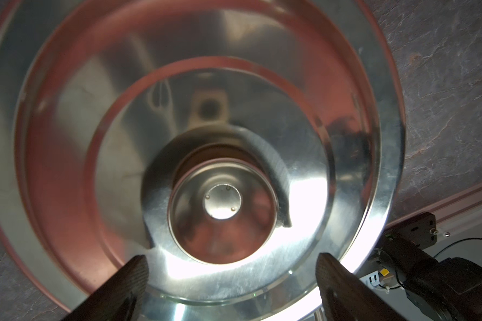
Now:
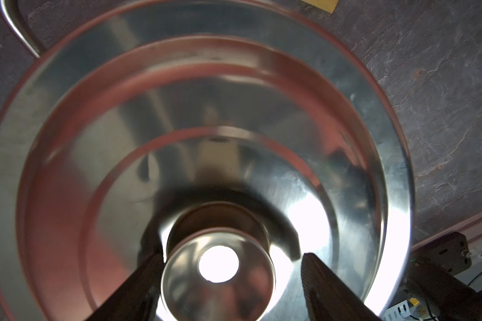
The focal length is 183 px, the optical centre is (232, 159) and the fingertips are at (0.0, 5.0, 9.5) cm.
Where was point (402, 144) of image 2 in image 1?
[400, 108]
